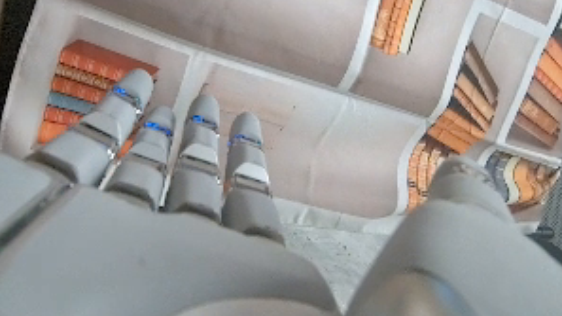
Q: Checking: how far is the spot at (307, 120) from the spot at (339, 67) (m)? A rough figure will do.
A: 0.08 m
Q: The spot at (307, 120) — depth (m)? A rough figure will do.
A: 0.58 m
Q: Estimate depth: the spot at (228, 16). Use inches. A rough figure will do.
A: 19 in
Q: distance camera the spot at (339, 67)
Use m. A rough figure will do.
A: 0.55 m
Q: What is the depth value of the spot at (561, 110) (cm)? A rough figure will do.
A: 70 cm
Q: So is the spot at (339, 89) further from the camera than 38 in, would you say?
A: no
